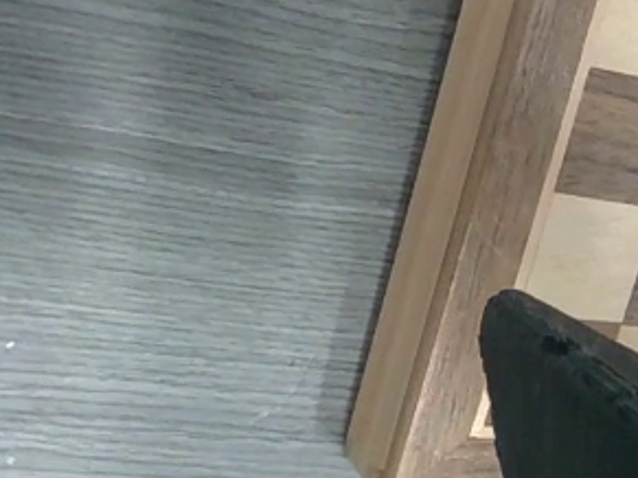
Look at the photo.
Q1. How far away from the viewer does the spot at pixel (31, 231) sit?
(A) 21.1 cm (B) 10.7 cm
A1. A

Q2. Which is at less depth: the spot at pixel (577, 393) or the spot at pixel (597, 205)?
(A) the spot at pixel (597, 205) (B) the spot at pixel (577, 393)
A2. B

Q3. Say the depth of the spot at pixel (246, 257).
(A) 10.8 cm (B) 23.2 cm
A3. B

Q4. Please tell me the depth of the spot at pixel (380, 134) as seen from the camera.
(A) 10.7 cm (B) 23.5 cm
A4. B

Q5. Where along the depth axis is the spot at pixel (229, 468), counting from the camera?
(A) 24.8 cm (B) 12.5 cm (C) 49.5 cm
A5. A

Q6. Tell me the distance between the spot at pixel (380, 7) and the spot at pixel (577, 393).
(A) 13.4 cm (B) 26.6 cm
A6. A

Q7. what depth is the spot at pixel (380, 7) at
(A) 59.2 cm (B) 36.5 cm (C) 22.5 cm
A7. C

